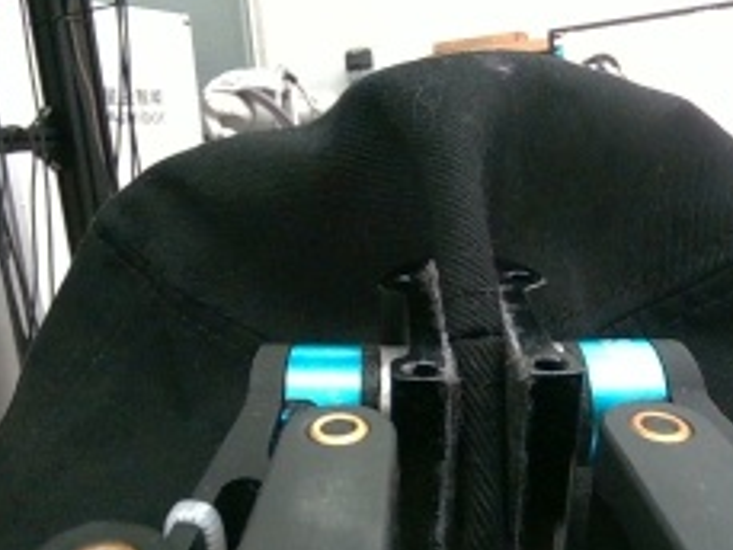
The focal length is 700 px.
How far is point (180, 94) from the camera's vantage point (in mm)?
2057

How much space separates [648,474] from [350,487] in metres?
0.028

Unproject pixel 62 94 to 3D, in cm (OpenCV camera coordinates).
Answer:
(-51.0, -30.3, 118.2)

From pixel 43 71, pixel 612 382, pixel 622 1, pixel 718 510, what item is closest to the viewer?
pixel 718 510

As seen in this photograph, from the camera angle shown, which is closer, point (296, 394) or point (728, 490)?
point (728, 490)

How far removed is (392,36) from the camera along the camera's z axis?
10.165 ft

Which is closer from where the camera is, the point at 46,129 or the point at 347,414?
the point at 347,414

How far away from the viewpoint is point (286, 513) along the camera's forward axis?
61 mm

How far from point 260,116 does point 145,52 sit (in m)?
0.846

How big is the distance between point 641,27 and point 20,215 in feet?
4.310

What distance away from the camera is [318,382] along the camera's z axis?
8.9cm

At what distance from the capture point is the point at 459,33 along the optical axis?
2943 mm

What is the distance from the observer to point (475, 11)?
288.8 centimetres

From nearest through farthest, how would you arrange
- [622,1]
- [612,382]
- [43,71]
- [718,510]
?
[718,510] < [612,382] < [43,71] < [622,1]

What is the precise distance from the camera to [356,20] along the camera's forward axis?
317.5 centimetres

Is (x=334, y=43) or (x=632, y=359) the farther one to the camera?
(x=334, y=43)

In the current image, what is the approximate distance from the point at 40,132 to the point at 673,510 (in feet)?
4.211

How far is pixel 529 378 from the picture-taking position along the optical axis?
0.275 ft

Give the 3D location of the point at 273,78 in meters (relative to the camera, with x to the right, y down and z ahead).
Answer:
(-0.368, -0.783, 2.800)

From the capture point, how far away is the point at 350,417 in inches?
2.95

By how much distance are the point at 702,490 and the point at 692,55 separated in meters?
1.614

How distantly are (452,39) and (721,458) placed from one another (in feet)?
10.120

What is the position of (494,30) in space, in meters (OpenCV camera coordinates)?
(0.526, -1.002, 2.861)
